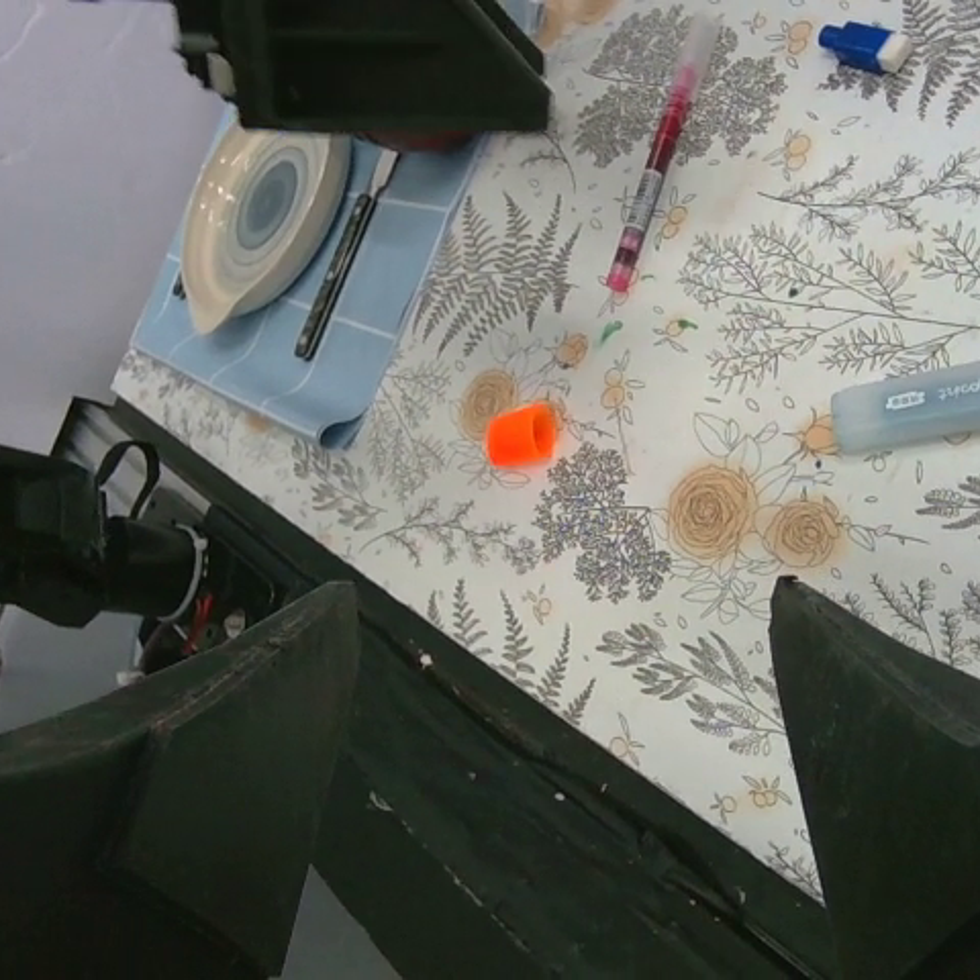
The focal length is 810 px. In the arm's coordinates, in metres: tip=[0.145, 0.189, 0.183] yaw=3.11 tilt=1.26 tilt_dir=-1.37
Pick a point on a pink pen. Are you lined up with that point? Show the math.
Pink pen: pixel (701, 39)
Where the gripper would land, going straight down: (860, 675)
Gap right in the picture: about -0.041 m
Gap up in the picture: about 0.309 m
Picture right, in the arm's axes = (cos(yaw), sin(yaw)) = (cos(3.11), sin(3.11)) = (-1.000, 0.032)
Picture up, in the arm's axes = (-sin(yaw), cos(yaw)) = (-0.032, -1.000)
Move = gap right * picture right + gap up * picture up = -0.041 * (-1.000, 0.032) + 0.309 * (-0.032, -1.000) = (0.031, -0.310) m
New position = tip + move = (0.145, 0.189) + (0.031, -0.310) = (0.176, -0.121) m
Distance to move = sqrt(0.031^2 + (-0.310)^2) = 0.312 m
Lined up (within 0.02 m)? 0.312 >= 0.02, so no
